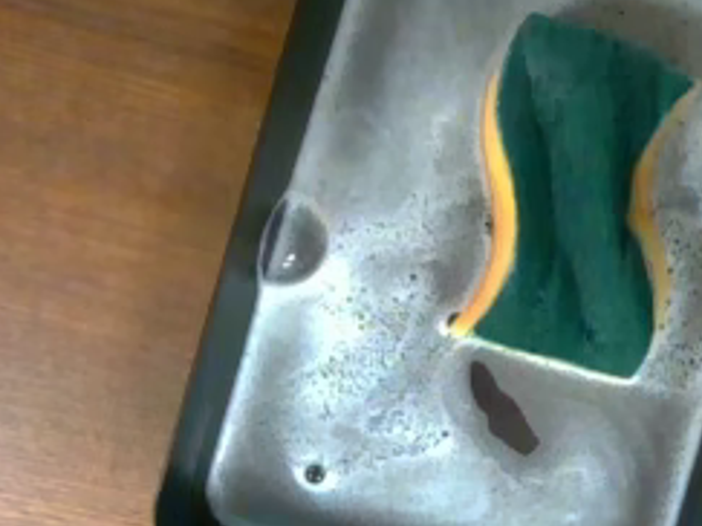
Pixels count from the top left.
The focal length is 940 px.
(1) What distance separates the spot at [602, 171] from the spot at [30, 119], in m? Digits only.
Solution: 0.208
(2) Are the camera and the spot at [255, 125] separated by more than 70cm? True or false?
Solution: false
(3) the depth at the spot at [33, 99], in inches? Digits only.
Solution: 14.6
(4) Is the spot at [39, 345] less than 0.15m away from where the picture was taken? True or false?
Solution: false
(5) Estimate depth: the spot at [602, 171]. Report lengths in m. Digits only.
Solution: 0.307
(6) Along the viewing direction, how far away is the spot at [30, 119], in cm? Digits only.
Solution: 37.1
